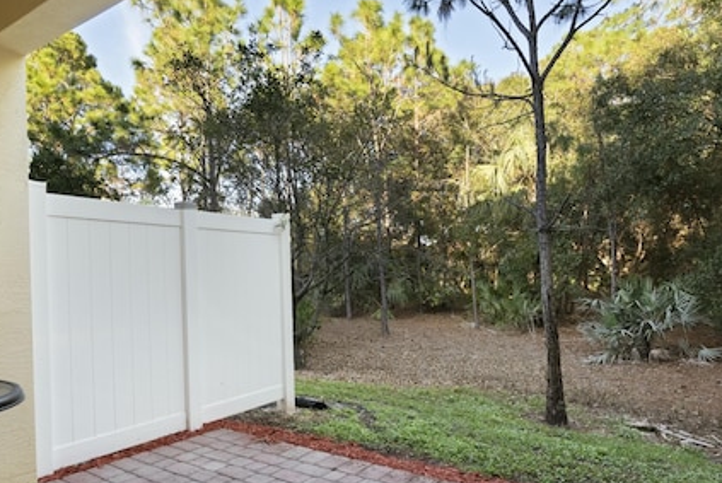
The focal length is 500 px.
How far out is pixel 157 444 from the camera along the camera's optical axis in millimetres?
3238

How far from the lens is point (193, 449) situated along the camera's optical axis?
3196 millimetres

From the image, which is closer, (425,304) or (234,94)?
(234,94)

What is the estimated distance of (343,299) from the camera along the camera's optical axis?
13.3m

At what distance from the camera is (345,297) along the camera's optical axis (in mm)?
13152

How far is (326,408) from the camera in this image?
4.45 meters

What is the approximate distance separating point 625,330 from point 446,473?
6.40m

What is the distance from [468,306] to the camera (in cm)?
1351

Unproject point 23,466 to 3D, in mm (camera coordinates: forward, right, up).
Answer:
(2525, -1892, -1258)

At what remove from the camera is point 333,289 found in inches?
397

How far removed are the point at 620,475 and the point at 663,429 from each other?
7.88 ft

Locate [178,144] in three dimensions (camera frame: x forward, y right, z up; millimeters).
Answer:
(8251, -3085, 1609)

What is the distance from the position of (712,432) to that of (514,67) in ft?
13.4

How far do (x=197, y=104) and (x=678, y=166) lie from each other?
25.2 feet

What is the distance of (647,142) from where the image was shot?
8.30m

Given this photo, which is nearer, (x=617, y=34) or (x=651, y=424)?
(x=651, y=424)

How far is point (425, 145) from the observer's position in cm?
1185

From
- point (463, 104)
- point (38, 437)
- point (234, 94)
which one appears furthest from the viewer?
point (463, 104)

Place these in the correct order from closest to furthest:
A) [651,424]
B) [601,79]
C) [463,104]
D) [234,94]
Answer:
[651,424], [234,94], [601,79], [463,104]

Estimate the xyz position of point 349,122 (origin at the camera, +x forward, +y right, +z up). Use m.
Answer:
(8.41, -0.24, 1.93)

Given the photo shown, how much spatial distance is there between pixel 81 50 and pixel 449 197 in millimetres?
8302

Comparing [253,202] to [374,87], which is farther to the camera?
[374,87]

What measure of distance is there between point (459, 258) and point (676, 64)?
638cm
